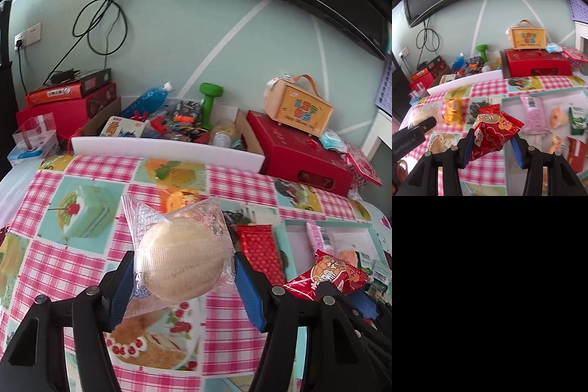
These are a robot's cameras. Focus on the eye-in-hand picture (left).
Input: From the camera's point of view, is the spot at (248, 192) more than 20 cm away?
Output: Yes
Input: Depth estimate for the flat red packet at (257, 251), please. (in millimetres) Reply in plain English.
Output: The range from the camera to the flat red packet at (257, 251) is 232 mm.
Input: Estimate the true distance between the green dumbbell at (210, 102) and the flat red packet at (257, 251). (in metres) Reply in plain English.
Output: The estimated distance from the flat red packet at (257, 251) to the green dumbbell at (210, 102) is 0.471 m.
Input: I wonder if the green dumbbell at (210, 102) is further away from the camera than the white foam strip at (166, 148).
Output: Yes
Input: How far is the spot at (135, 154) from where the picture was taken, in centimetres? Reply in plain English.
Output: The distance between the lens and the spot at (135, 154) is 34.3 cm.
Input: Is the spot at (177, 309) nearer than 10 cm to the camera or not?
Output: No
